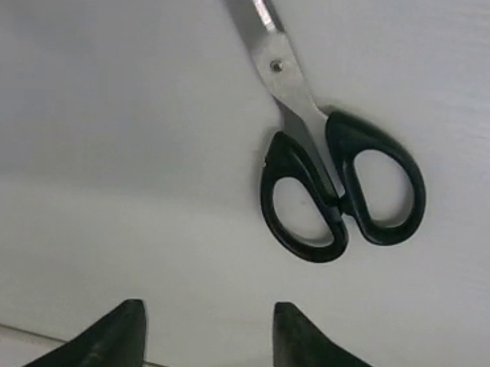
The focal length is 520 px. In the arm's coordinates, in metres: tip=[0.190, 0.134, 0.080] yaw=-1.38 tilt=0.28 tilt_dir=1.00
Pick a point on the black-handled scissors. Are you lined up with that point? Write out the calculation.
Black-handled scissors: pixel (293, 155)
Spot straight below the gripper: (252, 172)
Offset right in the image ~ 0.016 m
Offset up in the image ~ 0.012 m
Image right, in the arm's axes = (cos(yaw), sin(yaw)) = (cos(-1.38), sin(-1.38)) = (0.190, -0.982)
Image up, in the arm's axes = (-sin(yaw), cos(yaw)) = (0.982, 0.190)
Move = offset right * image right + offset up * image up = 0.016 * (0.190, -0.982) + 0.012 * (0.982, 0.190) = (0.015, -0.013) m
New position = tip + move = (0.190, 0.134) + (0.015, -0.013) = (0.205, 0.121) m
Distance to move = sqrt(0.015**2 + (-0.013)**2) = 0.01985 m
Lined up (within 0.02 m)? 0.01985 < 0.02, so yes
